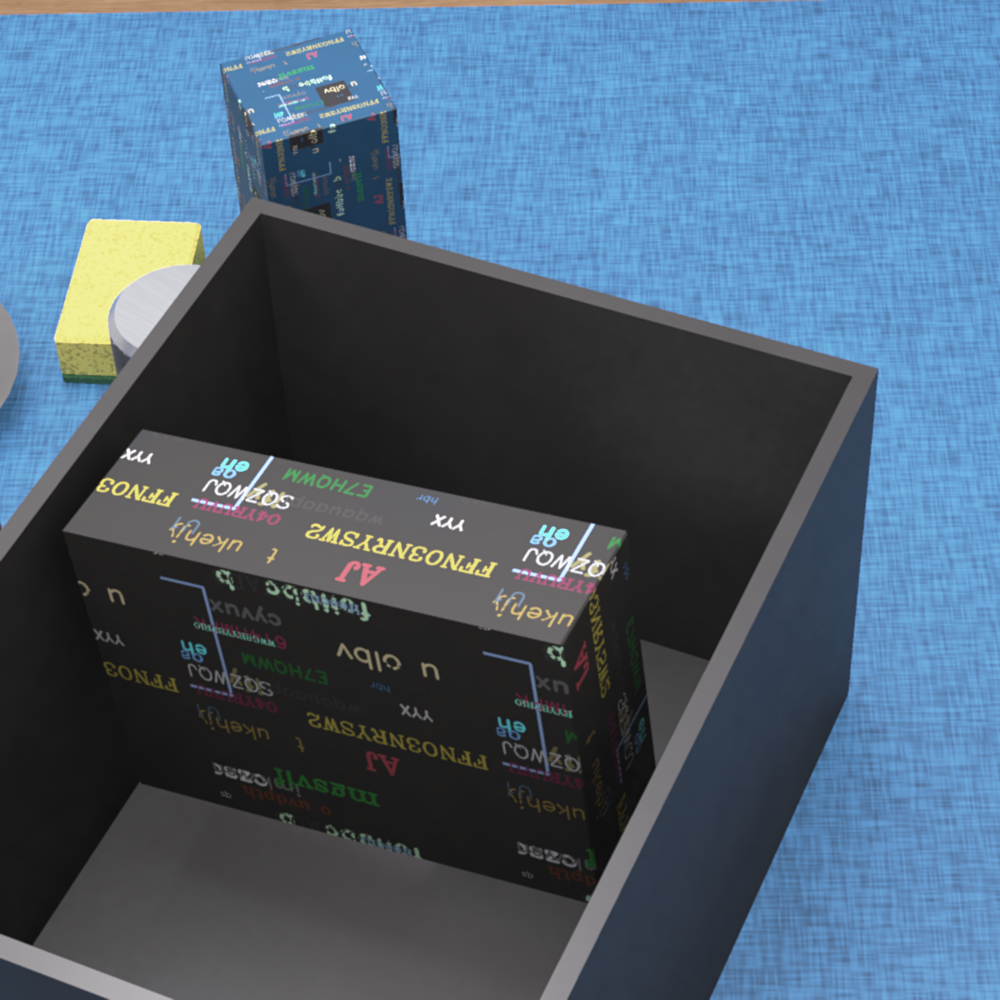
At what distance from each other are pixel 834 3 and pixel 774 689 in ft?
2.217

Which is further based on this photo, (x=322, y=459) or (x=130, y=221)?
(x=130, y=221)

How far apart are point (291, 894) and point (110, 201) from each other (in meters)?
0.507

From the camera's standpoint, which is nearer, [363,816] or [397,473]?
[363,816]

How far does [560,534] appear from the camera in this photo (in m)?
1.072

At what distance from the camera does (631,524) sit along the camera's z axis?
4.204 ft

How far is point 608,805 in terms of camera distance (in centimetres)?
111.0

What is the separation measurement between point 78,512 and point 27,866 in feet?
0.595

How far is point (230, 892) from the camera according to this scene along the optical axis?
1.246 m

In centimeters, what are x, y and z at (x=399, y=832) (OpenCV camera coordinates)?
(-4.3, 14.1, 115.2)

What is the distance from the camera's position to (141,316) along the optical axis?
53.31 inches

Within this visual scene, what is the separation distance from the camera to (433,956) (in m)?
1.219

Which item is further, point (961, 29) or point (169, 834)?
point (961, 29)

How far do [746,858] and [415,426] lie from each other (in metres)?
0.265

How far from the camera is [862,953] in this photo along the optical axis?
3.988 ft

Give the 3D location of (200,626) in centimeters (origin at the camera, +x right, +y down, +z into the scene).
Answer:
(-12.3, 5.2, 111.4)

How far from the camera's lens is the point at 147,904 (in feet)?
4.079
